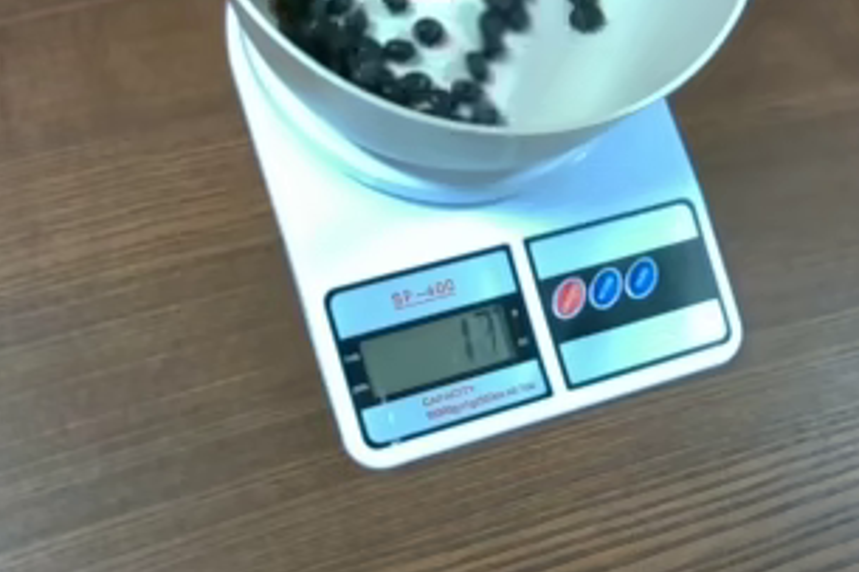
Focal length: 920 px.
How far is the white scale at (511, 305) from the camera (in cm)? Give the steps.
Physical size: about 14.9 cm
Opposite edges: (289, 245), (676, 131)
Size in pixels = sqrt((676 - 289)^2 + (245 - 131)^2) = 403 px
Depth = focal length * physical size / size in pixels = 920 * 14.9 / 403 = 34.0 cm
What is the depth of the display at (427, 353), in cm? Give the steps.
Physical size: about 5.1 cm
Opposite edges: (368, 371), (509, 330)
Size in pixels = sqrt((509 - 368)^2 + (371 - 330)^2) = 147 px
Depth = focal length * physical size / size in pixels = 920 * 5.1 / 147 = 31.9 cm
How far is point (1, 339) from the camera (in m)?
0.305
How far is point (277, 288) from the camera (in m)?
0.326
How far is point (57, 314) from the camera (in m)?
0.310
